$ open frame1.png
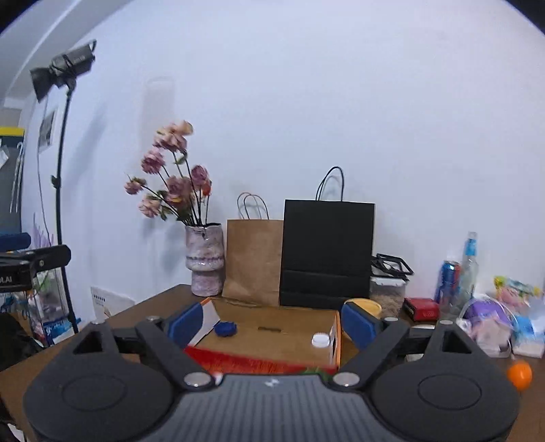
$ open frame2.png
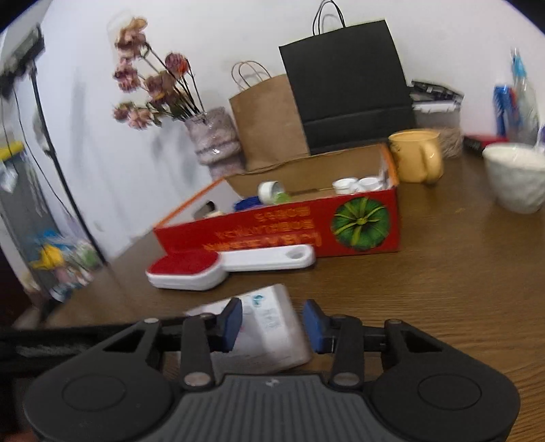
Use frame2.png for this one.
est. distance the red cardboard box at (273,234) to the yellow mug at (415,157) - 27.6 cm
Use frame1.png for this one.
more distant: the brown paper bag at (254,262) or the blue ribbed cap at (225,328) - the brown paper bag
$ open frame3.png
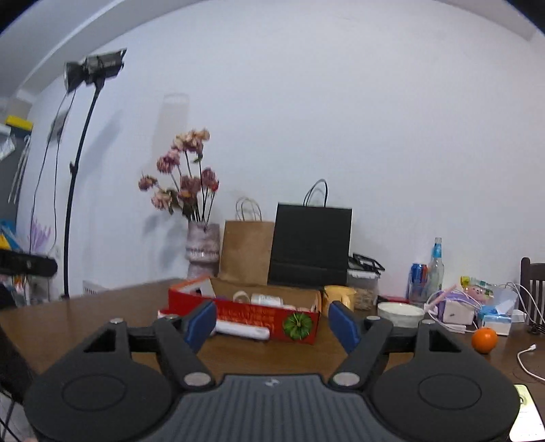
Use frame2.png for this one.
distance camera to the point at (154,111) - 61.1 cm
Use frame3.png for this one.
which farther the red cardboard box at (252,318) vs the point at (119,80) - the point at (119,80)
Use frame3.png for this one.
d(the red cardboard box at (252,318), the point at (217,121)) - 90.2 cm
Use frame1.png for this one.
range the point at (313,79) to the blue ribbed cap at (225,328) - 80.5 cm
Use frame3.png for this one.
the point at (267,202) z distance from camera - 96.6 cm
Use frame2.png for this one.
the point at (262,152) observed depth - 65.4 cm
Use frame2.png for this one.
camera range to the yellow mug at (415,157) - 34.9 cm
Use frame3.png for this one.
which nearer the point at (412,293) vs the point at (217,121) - the point at (412,293)
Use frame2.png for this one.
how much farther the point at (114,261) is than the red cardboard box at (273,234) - 24.4 cm
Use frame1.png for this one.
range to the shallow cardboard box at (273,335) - 59.0 cm
